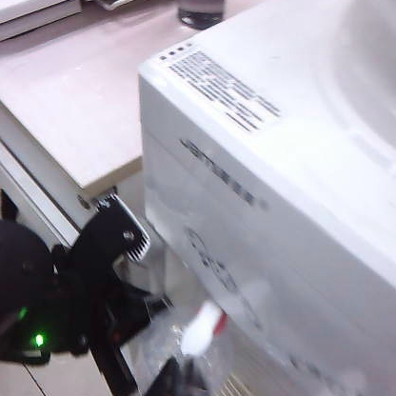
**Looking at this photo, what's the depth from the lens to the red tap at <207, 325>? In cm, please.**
32.8 centimeters.

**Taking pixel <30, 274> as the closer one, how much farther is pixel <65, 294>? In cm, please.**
7.1 centimeters.

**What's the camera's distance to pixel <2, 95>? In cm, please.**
52.8 centimeters.

